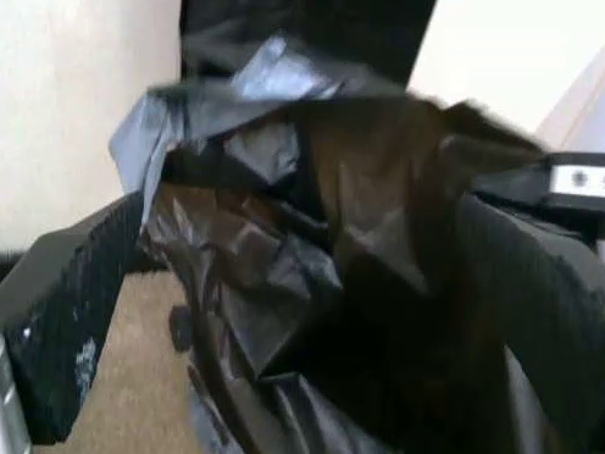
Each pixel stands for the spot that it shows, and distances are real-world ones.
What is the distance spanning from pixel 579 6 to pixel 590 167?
0.577 metres

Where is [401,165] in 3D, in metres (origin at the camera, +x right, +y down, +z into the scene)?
(0.049, -0.023, 0.200)

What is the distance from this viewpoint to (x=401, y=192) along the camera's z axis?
20.2cm

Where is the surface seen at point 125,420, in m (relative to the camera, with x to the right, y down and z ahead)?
(-0.216, 0.177, 0.468)

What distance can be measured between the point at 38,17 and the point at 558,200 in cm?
43.9

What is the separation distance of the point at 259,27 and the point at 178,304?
1.071 ft

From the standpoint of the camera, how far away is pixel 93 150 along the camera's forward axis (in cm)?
45.6

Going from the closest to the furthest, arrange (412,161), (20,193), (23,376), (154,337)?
(23,376), (412,161), (20,193), (154,337)

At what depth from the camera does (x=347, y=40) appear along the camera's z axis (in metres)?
0.471

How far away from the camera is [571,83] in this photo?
2.327ft

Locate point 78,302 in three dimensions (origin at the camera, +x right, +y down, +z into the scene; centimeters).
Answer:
(-4.9, 1.2, 8.2)

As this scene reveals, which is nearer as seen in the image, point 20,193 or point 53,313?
point 53,313

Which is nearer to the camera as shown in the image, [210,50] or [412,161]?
[412,161]

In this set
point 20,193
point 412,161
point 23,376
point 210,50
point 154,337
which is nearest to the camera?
point 23,376

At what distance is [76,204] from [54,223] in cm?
3.7

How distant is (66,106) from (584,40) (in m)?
0.767

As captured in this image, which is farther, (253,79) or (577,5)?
(577,5)

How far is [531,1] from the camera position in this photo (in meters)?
0.580

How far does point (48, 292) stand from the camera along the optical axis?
0.237 ft

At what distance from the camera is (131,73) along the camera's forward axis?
42.5 cm

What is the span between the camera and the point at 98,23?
38.5 cm

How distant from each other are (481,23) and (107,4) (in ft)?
1.606

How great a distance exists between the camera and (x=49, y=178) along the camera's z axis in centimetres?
45.4
